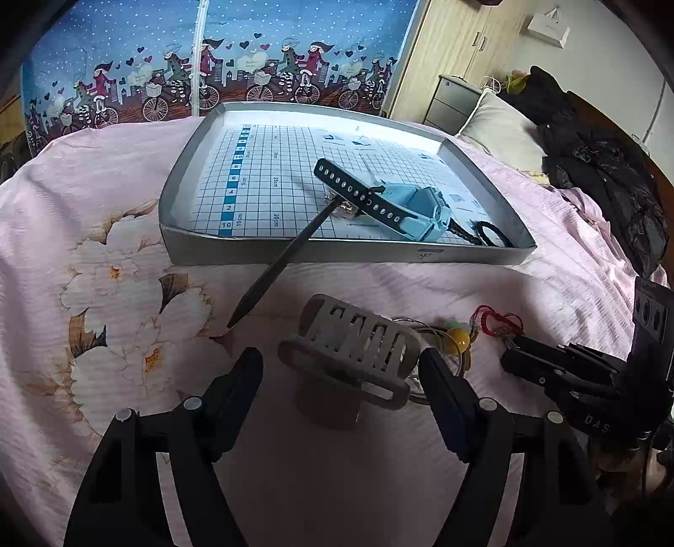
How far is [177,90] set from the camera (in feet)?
1.732

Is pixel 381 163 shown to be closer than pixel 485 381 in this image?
No

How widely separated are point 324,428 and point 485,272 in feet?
0.628

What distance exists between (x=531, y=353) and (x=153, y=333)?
0.863 feet

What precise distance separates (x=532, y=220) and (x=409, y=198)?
0.250 meters

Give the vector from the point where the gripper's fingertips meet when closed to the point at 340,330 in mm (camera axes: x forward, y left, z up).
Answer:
(-27, -1, 16)

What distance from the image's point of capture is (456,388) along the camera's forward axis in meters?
0.081

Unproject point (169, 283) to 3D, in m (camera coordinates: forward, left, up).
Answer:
(0.136, 0.106, 0.000)

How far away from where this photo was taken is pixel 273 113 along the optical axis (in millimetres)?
280

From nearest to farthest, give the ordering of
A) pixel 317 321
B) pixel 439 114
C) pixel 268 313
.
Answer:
pixel 317 321, pixel 268 313, pixel 439 114

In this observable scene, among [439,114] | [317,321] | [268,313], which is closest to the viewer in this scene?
[317,321]

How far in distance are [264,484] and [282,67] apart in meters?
0.975

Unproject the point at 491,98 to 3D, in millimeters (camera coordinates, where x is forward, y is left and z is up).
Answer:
(645, -565, 685)

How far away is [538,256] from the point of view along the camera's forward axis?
270 millimetres

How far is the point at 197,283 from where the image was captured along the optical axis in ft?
0.470

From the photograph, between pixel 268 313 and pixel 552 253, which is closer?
pixel 268 313

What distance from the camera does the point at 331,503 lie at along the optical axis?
0.087m

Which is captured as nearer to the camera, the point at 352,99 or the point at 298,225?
the point at 298,225

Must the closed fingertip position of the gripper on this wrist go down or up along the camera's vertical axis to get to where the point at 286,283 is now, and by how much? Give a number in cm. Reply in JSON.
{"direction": "up", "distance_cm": 3.5}

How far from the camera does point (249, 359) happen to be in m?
0.094

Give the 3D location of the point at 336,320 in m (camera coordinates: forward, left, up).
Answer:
(0.107, 0.001, -0.015)

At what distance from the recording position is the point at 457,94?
0.848 m

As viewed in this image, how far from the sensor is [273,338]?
13.8 cm

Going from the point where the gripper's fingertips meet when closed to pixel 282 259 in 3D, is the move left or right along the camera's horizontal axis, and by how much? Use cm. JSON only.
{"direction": "left", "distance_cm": 2.6}

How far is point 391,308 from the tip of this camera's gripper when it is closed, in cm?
5.7

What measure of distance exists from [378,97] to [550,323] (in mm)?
1103

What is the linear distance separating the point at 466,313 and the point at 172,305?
0.660 ft
